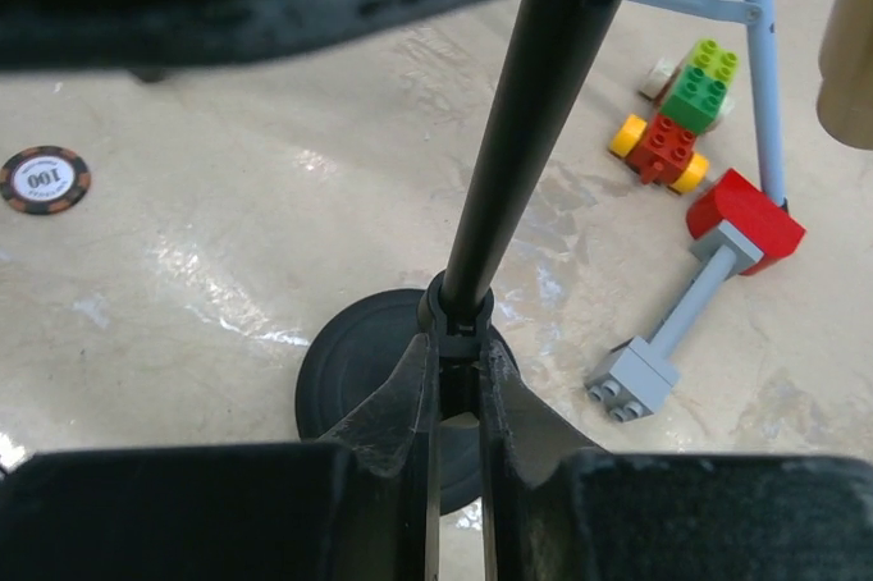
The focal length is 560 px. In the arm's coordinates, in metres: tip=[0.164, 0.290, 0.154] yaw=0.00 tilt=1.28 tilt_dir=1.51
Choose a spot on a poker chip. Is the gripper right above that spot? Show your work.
Poker chip: at (42, 174)
Going straight down, the gripper lands at: (401, 462)
Offset right in the picture ≈ -0.194 m
Offset up in the picture ≈ 0.134 m
Picture right, in the arm's axes = (cos(yaw), sin(yaw)) = (cos(0.00), sin(0.00)) = (1.000, 0.000)
Picture up, in the arm's axes = (-sin(yaw), cos(yaw)) = (0.000, 1.000)
Move = offset right × picture right + offset up × picture up = -0.194 × (1.000, 0.000) + 0.134 × (0.000, 1.000) = (-0.194, 0.134) m
New position = tip + move = (0.164, 0.290) + (-0.194, 0.134) = (-0.030, 0.424) m
Length of the move = √((-0.194)² + 0.134²) = 0.236 m
Lined up (within 0.02 m)? 0.236 ≥ 0.02, so no
